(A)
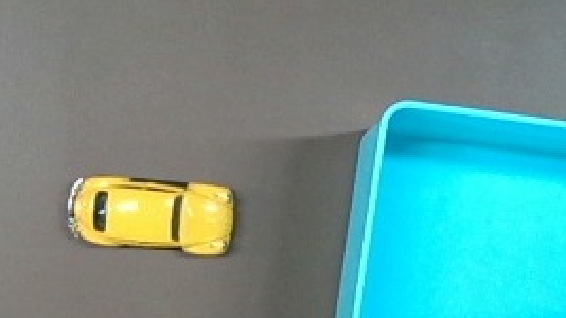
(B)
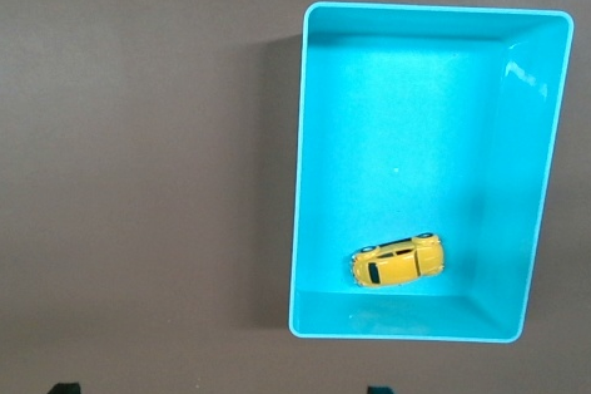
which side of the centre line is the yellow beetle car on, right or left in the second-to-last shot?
left
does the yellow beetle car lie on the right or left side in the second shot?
right
